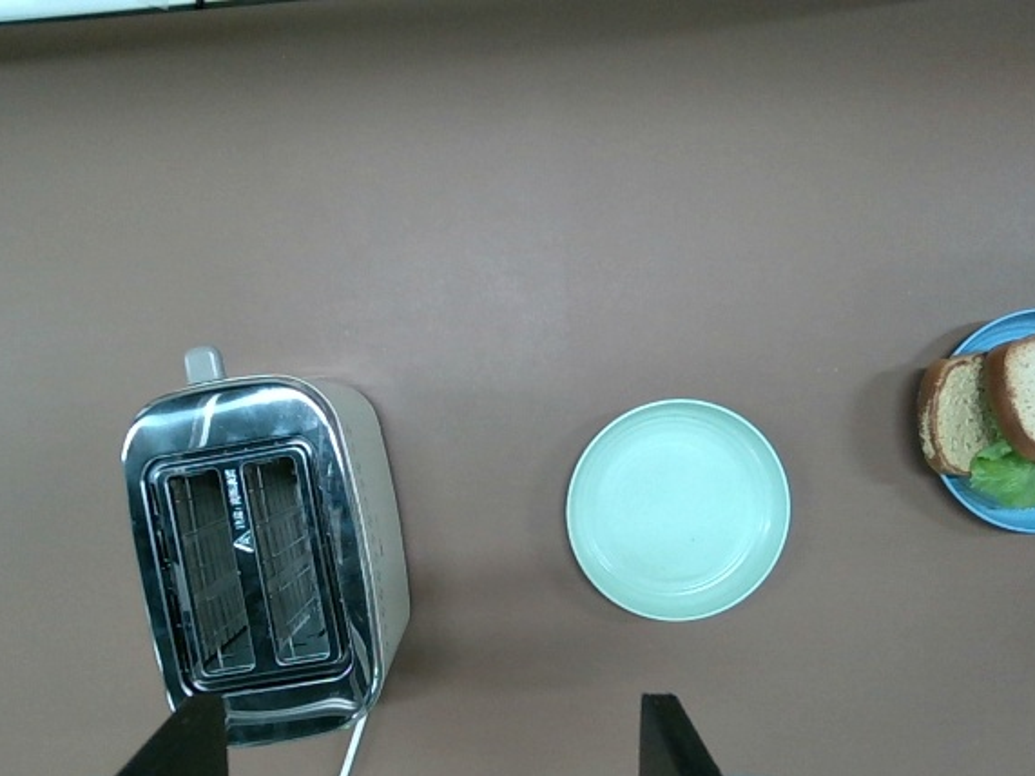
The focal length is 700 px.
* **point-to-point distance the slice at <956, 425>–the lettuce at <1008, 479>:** 68mm
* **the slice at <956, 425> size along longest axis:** 101mm
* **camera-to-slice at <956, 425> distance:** 589mm
